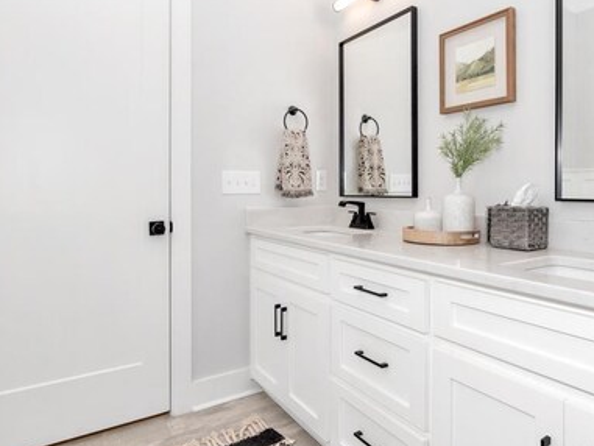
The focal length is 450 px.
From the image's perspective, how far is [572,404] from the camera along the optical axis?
0.88m

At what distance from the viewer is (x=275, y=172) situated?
2.37 meters

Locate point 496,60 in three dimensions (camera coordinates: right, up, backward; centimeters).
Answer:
(73, 60, -158)

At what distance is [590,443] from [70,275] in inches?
73.3

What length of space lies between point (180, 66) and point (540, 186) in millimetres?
1598

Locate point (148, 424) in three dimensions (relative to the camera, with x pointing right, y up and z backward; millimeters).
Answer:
(-639, -880, -2114)

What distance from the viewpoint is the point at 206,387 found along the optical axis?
7.39 ft

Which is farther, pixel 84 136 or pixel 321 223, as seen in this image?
pixel 321 223

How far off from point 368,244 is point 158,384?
3.95 feet

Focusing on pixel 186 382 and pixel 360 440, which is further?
pixel 186 382

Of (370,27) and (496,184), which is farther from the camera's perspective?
(370,27)

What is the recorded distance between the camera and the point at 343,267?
1.57 m

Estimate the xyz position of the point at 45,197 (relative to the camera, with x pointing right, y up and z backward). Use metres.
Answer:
(-0.99, 0.11, -1.90)

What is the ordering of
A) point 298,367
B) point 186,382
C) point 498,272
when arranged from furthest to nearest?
point 186,382
point 298,367
point 498,272

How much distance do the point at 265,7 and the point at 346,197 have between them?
3.50ft

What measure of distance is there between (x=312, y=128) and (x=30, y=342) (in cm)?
159

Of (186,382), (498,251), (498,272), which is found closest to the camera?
(498,272)

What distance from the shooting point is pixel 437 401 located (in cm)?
120

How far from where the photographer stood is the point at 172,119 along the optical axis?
6.84 feet

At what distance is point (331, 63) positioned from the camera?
2492mm

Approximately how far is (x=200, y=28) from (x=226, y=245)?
1041 millimetres

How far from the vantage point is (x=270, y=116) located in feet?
7.67

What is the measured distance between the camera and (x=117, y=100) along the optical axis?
6.50 feet
